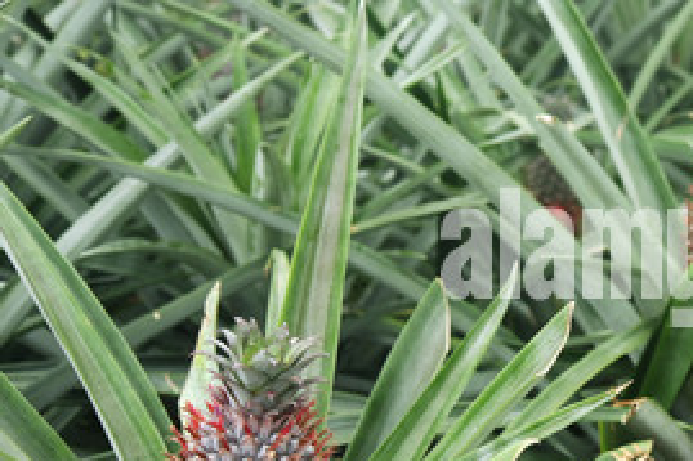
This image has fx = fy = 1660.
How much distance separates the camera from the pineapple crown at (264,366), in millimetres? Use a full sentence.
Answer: Seen from the camera, the pineapple crown at (264,366) lies at a depth of 1242mm.
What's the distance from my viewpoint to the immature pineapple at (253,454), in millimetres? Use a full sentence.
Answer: The immature pineapple at (253,454) appears at a camera distance of 1264mm.
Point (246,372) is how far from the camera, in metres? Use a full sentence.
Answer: The distance between the lens and point (246,372) is 1.245m.
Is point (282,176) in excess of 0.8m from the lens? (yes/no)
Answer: Yes.
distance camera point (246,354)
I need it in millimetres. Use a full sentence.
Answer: Point (246,354) appears at a camera distance of 1240mm.
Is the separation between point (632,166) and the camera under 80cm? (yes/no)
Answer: No.
